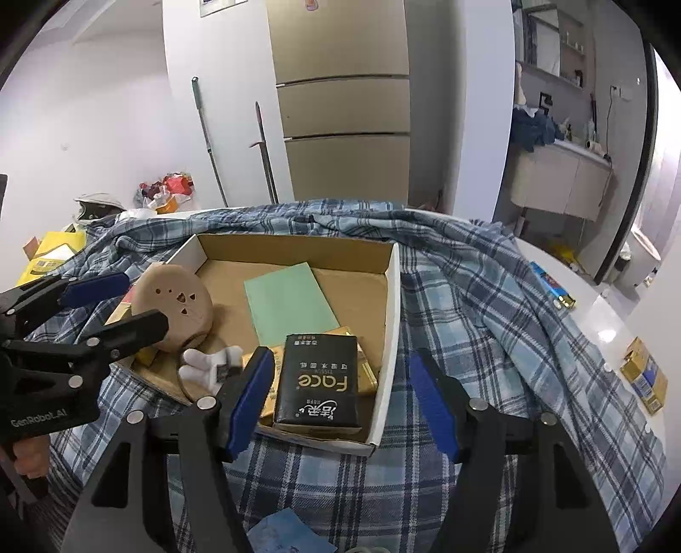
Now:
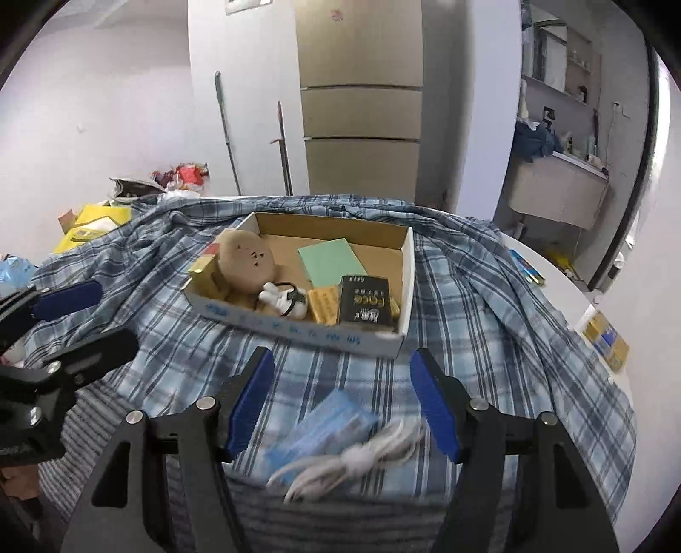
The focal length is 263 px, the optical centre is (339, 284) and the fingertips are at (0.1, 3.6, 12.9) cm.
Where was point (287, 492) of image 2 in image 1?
out of view
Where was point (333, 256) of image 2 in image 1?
[290, 291]
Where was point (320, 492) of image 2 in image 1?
out of view
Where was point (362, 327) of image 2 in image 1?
[310, 431]
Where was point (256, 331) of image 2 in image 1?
[185, 404]
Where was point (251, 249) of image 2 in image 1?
[177, 291]
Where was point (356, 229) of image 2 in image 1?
[325, 249]
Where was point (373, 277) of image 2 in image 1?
[333, 335]
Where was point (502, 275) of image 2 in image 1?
[528, 310]
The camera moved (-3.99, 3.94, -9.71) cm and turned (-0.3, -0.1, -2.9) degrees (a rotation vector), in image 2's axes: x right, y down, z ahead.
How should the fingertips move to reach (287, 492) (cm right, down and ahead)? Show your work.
In image 1: out of view, so can't triangulate
Depth: about 14.2 cm
Right of the camera: about -3.8 cm
Down from the camera: about 15.0 cm
From the fingertips = (right, down, depth) - fingertips = (-3.8, 15.0, 14.2) - (0.1, 3.6, 12.9) = (-3.9, 11.4, 1.3) cm
Between the fingers? no
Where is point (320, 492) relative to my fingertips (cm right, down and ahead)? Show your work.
In image 1: out of view, so can't triangulate
Depth: about 13.7 cm
Right of the camera: about -1.3 cm
Down from the camera: about 14.3 cm
From the fingertips = (right, down, depth) - fingertips = (-1.3, 14.3, 13.7) - (0.1, 3.6, 12.9) = (-1.4, 10.7, 0.8) cm
Between the fingers? no
